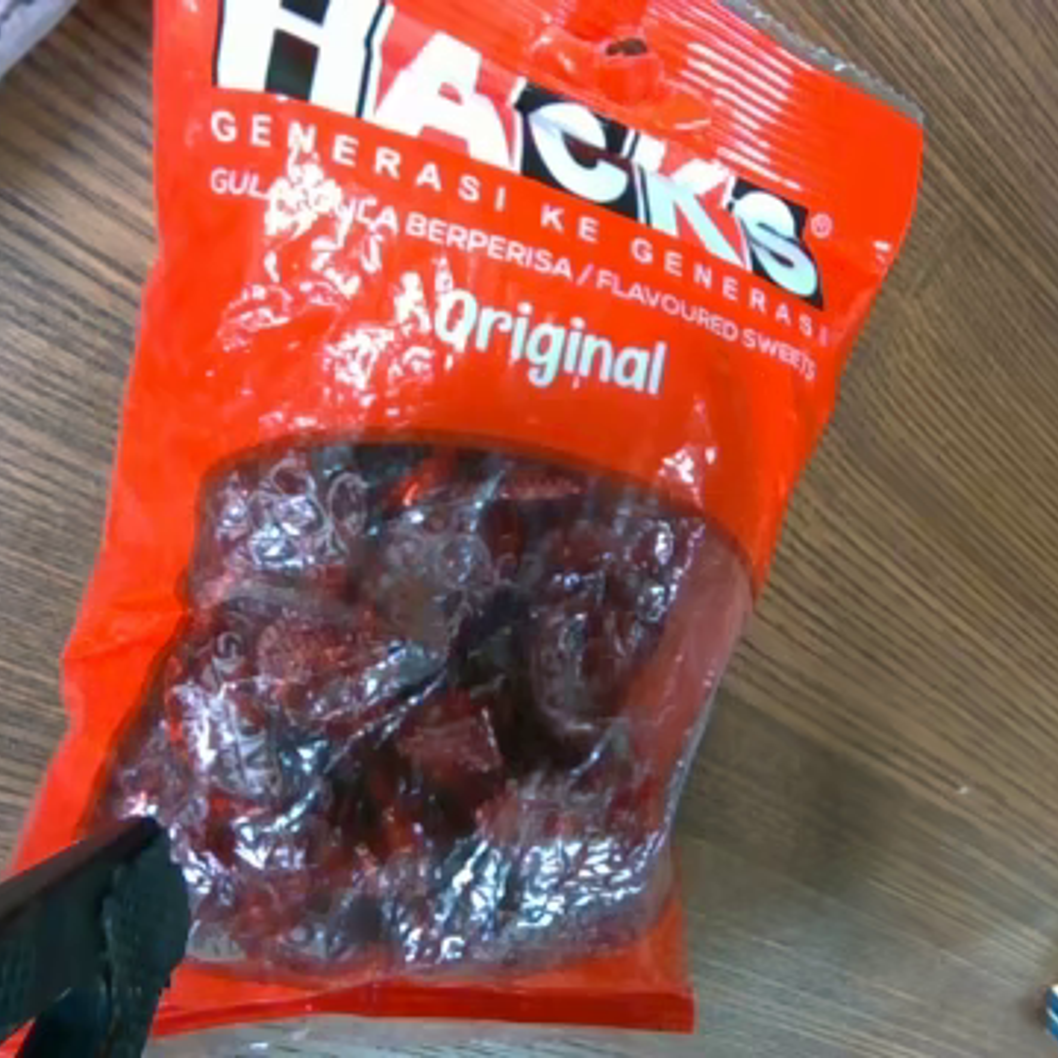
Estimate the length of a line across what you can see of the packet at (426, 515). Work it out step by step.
Real size ≈ 8.6 cm
Edge pixels: (114, 465), (764, 571)
Size in pixels = √((764 - 114)² + (571 - 465)²) = 659 px
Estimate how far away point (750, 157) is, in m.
0.13
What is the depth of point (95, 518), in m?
0.13
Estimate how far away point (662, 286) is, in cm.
12.3
